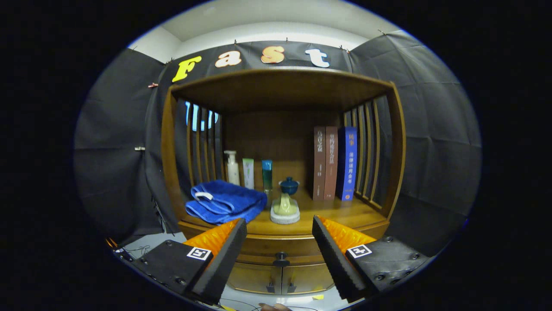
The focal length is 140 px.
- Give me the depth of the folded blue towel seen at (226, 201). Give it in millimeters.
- 298 millimeters
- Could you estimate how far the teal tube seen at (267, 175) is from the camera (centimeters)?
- 50.6 centimeters
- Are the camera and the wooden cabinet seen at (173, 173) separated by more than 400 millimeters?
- no
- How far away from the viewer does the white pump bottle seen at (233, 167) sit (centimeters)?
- 50.4 centimeters
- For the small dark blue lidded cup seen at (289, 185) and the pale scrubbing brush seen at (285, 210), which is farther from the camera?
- the small dark blue lidded cup
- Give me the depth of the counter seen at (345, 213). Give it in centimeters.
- 32.2 centimeters
